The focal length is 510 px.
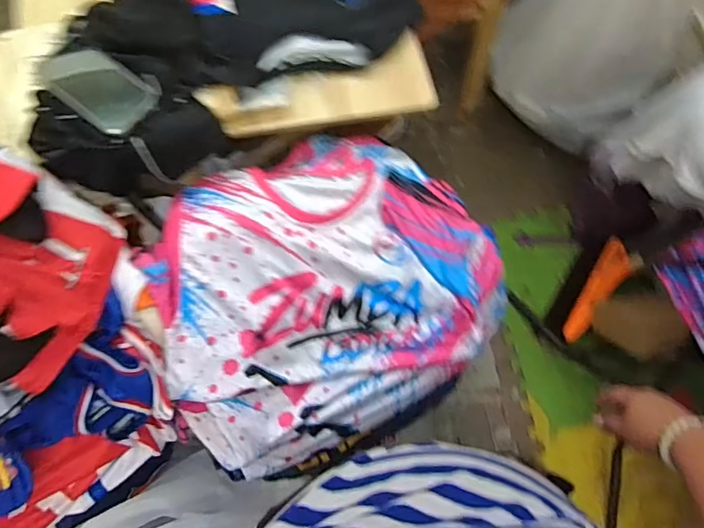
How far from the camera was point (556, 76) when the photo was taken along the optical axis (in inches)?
52.13

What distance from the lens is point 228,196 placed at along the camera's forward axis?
75.1cm

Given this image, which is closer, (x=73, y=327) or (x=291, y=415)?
(x=73, y=327)

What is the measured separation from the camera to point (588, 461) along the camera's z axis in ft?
3.869

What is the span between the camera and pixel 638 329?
1095 mm

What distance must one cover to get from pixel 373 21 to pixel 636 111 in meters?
0.551

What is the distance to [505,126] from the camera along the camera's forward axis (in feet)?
5.347

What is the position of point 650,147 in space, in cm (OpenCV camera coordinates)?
(50.3, -19.7, 86.0)

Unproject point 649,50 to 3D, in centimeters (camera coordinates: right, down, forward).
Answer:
(71.8, -51.5, 123.1)

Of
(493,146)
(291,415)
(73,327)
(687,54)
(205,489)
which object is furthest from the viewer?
(493,146)

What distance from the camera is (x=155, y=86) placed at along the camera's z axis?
699mm

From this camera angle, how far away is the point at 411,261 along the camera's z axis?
79.1 centimetres

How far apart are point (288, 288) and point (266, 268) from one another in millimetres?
43

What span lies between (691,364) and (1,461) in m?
1.077

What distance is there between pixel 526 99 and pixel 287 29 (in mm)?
871

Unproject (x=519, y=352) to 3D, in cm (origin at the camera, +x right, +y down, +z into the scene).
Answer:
(42.9, 22.6, 130.4)

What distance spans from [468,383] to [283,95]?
840 mm

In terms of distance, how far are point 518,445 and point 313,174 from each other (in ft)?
2.887

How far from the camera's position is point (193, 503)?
2.874 feet

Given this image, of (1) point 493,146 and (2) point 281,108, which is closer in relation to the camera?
(2) point 281,108

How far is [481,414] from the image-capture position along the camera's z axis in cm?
126.1

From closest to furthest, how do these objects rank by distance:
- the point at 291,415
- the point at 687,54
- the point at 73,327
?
the point at 73,327
the point at 291,415
the point at 687,54

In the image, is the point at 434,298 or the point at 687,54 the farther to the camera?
the point at 687,54
